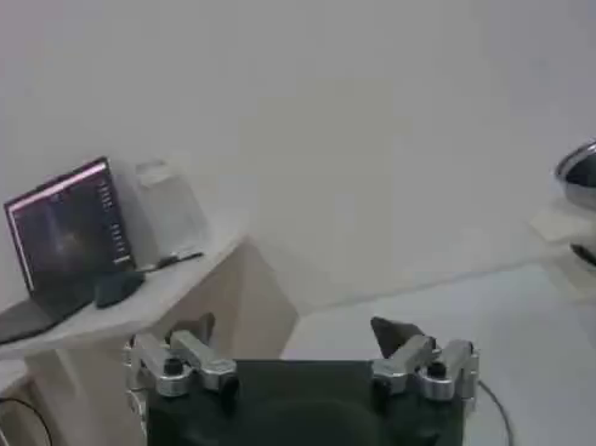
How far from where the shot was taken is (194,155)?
83.4 centimetres

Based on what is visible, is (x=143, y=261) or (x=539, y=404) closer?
(x=539, y=404)

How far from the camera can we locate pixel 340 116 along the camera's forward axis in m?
0.735

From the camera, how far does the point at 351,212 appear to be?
0.779 m

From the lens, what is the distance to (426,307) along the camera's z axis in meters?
0.707

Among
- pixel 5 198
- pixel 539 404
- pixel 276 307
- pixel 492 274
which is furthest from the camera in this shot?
pixel 5 198

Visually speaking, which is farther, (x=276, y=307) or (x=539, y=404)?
(x=276, y=307)

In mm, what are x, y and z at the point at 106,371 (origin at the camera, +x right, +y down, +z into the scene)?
(-530, 411, 1070)

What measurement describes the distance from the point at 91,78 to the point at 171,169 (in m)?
0.267

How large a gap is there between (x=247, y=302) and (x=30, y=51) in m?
0.754

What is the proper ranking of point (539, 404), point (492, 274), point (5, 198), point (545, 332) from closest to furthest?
point (539, 404) < point (545, 332) < point (492, 274) < point (5, 198)

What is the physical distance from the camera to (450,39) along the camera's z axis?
652mm

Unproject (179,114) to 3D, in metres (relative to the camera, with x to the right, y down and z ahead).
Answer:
(-0.248, -0.226, 0.817)

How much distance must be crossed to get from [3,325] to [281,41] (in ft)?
2.549

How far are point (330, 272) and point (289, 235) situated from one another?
0.112 metres

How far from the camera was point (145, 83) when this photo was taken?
0.819 meters

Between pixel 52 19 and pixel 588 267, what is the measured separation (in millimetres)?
1038

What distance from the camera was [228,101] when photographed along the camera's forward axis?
78.3 centimetres

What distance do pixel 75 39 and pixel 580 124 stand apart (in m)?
0.966

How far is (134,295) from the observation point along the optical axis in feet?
2.162

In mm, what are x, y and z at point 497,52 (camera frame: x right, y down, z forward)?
(309, -266, 640)

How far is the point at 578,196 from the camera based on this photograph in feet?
1.137
